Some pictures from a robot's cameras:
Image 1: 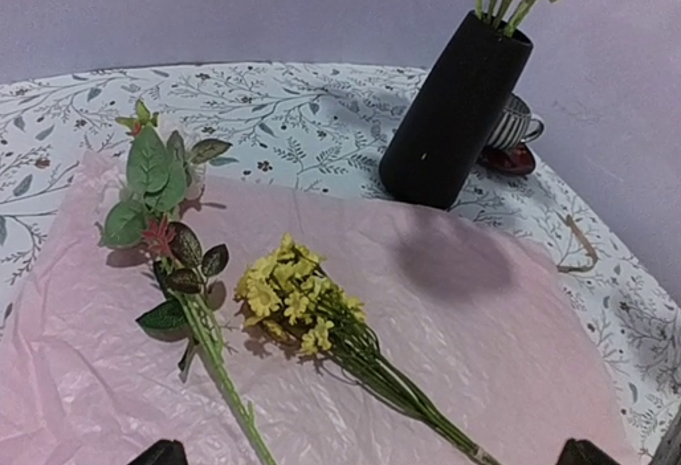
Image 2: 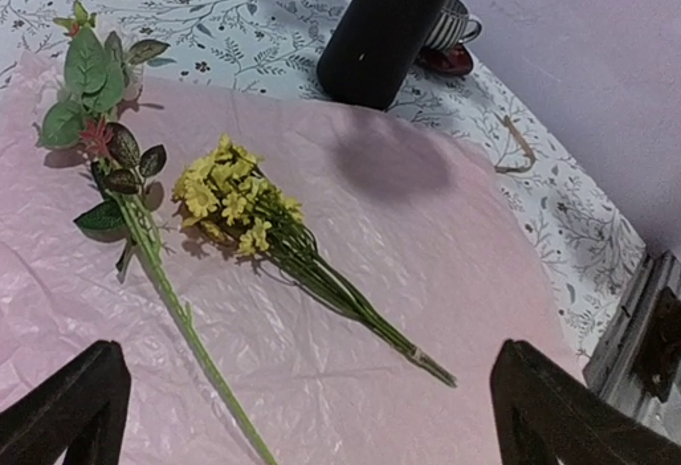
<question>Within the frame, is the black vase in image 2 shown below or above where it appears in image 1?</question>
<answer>above</answer>
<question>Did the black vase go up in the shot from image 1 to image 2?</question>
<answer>yes</answer>
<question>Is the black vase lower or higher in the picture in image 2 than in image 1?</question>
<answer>higher</answer>
